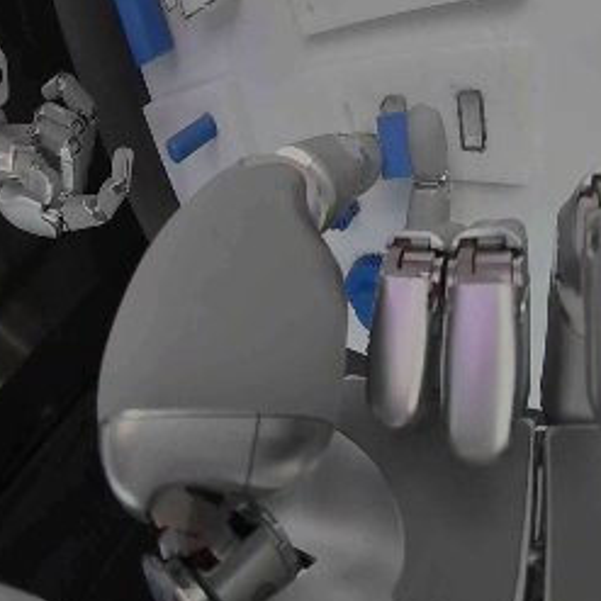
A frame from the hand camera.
Of the spot at x=434, y=52 and the spot at x=264, y=54, nearest the camera position is the spot at x=434, y=52.
Of the spot at x=334, y=25 and the spot at x=502, y=79, nearest the camera position is the spot at x=502, y=79.
From the lens, the spot at x=276, y=88 is about 18.0 centimeters away.
